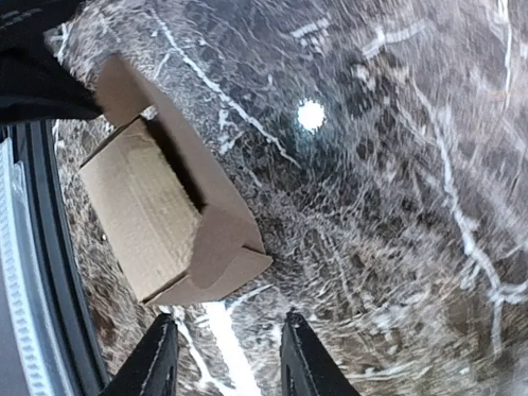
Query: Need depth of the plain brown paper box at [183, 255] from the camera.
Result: 19.2 centimeters
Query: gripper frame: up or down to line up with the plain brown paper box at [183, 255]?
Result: down
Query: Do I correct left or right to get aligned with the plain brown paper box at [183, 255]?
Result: left
